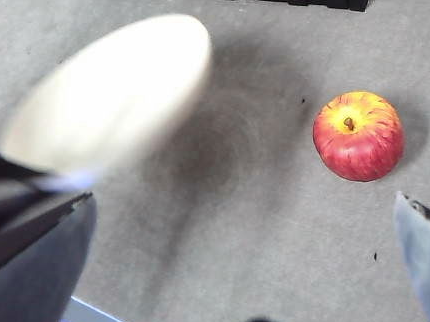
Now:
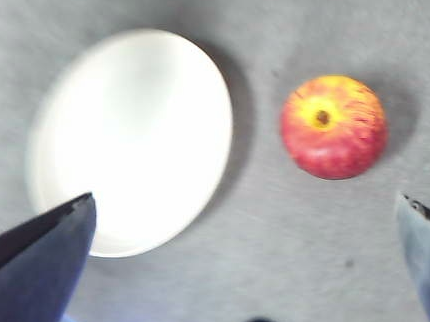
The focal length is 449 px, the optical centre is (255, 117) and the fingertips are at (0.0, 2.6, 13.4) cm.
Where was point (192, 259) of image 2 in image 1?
[233, 258]
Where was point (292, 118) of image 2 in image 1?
[324, 124]
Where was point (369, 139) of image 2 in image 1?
[389, 139]
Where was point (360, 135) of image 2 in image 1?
[382, 135]
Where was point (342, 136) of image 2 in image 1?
[367, 136]
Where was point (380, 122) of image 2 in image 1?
[398, 127]
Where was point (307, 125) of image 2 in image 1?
[337, 129]
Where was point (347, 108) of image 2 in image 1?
[370, 114]
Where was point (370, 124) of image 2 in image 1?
[390, 126]
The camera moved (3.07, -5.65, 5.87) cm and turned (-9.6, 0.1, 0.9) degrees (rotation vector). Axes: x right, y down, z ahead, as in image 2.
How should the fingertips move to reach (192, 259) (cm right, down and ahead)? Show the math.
In image 1: (233, 258)
Lens distortion: small
With the camera's turn undone = (233, 258) rotated by (9.6, -0.1, -0.9) degrees = (235, 179)
Parallax in y = 179 - 259 = -80 px
Pixels from centre = 179 - 117 = 62 px
Depth = (focal length * move down - pixels from centre * move ahead) / parallax = (449 * (-5.65) - 62 * 5.87) / (-80) = (-2536.85 - 363.94) / (-80) = -2900.79 / (-80) = 36.3 cm
Right of the camera = (x - centre x) * depth / focal length = (192 - 255) * 36.3 / 449 = -5.1 cm
Down from the camera = (y - centre y) * depth / focal length = (259 - 117) * 36.3 / 449 = 11.5 cm
From the fingertips = (right, down, depth) - fingertips = (-5.1, 11.5, 36.3) - (0.0, 2.6, 13.4) = (-5.1, 8.9, 22.9) cm
Between the fingers? no
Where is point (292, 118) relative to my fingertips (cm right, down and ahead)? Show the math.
In image 1: (324, 124)
Lens distortion: small
With the camera's turn undone = (324, 124) rotated by (9.6, -0.1, -0.9) degrees = (324, 47)
Parallax in y = 47 - 118 = -71 px
Pixels from centre = 47 - 117 = -70 px
Depth = (focal length * move down - pixels from centre * move ahead) / parallax = (449 * (-5.65) - (-70) * 5.87) / (-71) = (-2536.85 - (-410.9)) / (-71) = -2125.95 / (-71) = 29.9 cm
Right of the camera = (x - centre x) * depth / focal length = (292 - 255) * 29.9 / 449 = 2.5 cm
Down from the camera = (y - centre y) * depth / focal length = (118 - 117) * 29.9 / 449 = 0.1 cm
From the fingertips = (right, down, depth) - fingertips = (2.5, 0.1, 29.9) - (0.0, 2.6, 13.4) = (2.5, -2.5, 16.5) cm
Between the fingers? no
